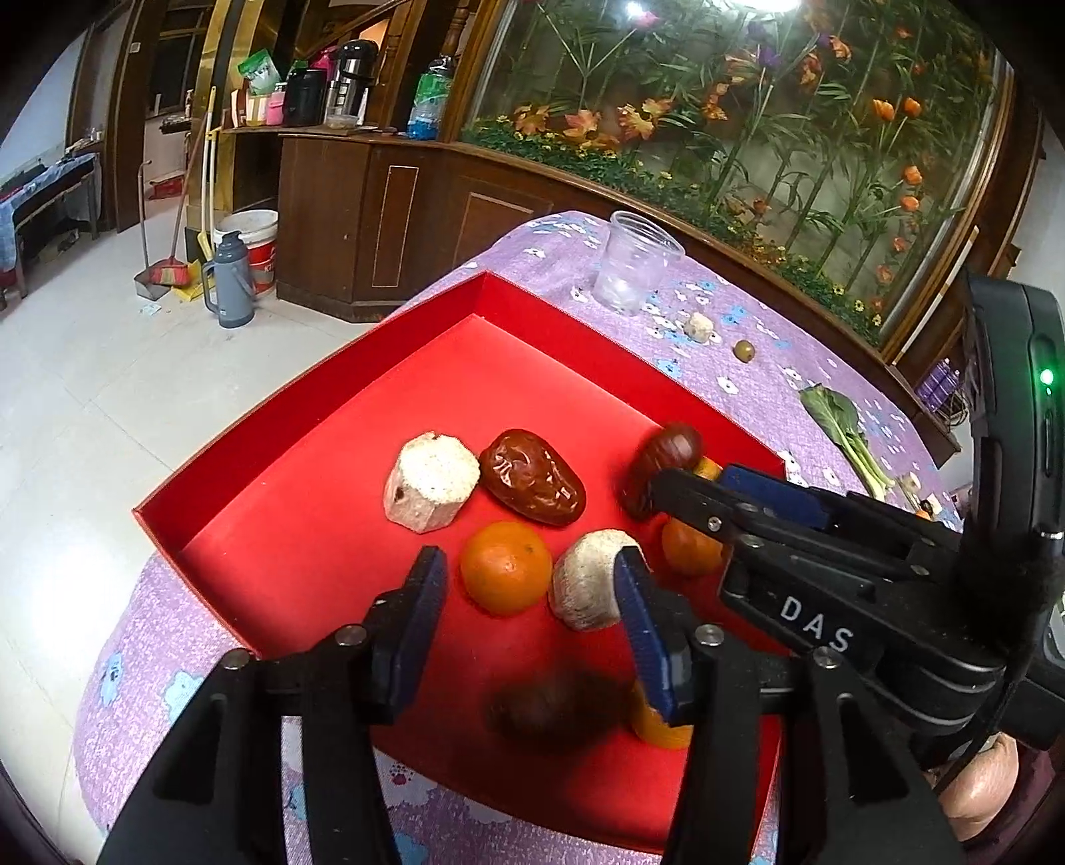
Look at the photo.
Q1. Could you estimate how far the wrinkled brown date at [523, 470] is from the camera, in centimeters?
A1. About 16.0 centimeters

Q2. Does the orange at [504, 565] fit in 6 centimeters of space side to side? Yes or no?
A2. Yes

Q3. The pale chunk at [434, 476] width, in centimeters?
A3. About 2.9 centimeters

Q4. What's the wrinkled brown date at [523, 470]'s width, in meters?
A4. About 0.029 meters

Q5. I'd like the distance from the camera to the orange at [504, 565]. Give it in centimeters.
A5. About 12.8 centimeters

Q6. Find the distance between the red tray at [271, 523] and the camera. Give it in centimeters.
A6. About 12.9 centimeters

